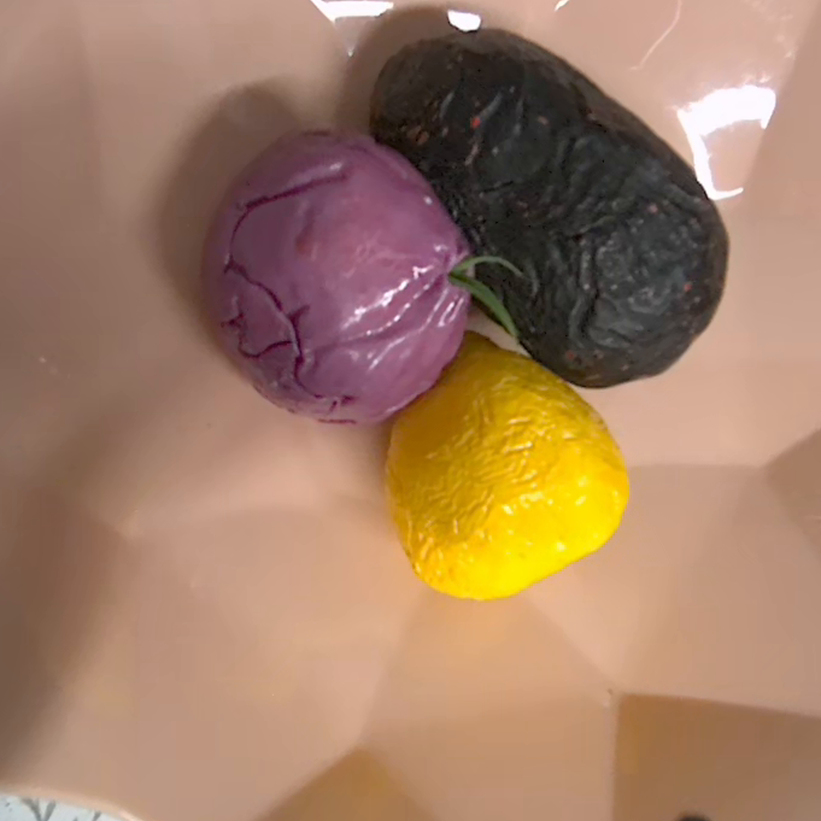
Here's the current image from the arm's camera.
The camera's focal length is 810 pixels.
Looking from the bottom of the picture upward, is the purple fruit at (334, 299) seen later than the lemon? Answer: yes
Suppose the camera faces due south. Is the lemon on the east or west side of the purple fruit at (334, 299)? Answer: west
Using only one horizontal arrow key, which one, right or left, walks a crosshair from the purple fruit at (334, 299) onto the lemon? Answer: right
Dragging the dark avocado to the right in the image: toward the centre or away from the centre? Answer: away from the centre
